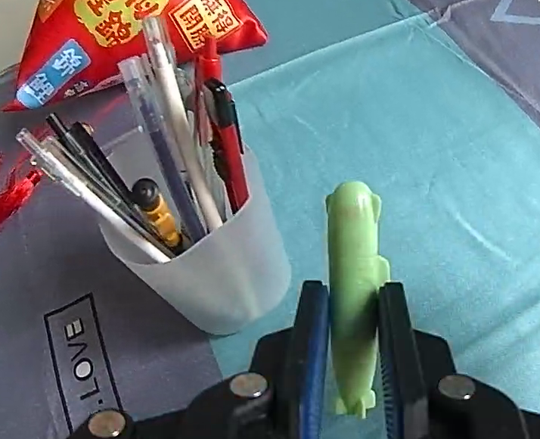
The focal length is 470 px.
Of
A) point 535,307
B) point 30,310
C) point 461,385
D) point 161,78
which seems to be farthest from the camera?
point 30,310

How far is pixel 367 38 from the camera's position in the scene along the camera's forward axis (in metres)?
0.345

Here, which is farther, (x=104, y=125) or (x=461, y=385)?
(x=104, y=125)

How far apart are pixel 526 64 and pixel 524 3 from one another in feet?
0.291

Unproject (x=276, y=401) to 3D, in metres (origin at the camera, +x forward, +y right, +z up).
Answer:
(0.079, 0.000, -0.033)

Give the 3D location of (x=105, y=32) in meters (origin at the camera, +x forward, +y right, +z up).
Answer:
(0.289, -0.119, 0.124)

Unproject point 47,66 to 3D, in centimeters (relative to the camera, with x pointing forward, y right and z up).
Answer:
(28.3, -15.8, 9.9)

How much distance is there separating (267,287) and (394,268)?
0.234 ft

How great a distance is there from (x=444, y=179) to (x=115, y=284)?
0.215m

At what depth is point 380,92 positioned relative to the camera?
31.5 cm

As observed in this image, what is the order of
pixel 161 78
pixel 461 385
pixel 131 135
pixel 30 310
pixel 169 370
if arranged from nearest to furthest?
1. pixel 461 385
2. pixel 161 78
3. pixel 169 370
4. pixel 30 310
5. pixel 131 135

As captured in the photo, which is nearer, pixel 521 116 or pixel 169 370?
pixel 169 370

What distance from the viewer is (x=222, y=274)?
7.75 inches

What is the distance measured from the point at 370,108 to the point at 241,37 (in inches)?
4.94

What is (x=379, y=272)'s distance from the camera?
12.1 cm

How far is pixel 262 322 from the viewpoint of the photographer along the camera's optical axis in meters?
0.249

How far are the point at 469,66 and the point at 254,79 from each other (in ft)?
0.542

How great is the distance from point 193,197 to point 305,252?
0.297 ft

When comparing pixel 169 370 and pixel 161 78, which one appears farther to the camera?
pixel 169 370

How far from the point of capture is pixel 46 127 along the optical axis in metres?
0.363

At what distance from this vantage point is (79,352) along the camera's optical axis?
25.8 cm

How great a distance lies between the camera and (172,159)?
0.644 ft

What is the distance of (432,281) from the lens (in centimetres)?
24.0
